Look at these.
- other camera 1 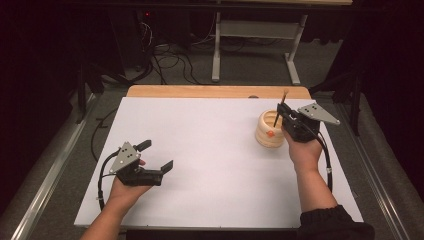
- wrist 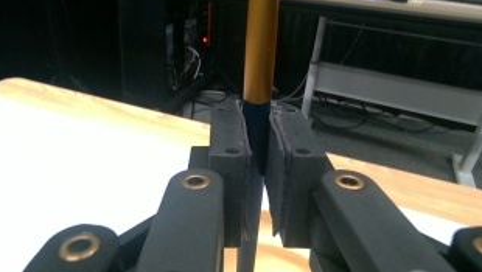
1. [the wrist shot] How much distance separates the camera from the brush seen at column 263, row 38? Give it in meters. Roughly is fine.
0.09 m
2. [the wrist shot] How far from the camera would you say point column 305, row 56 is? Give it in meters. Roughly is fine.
1.71 m
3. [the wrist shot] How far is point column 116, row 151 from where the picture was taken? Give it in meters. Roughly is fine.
0.40 m
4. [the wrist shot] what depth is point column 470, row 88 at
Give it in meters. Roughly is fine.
1.43 m
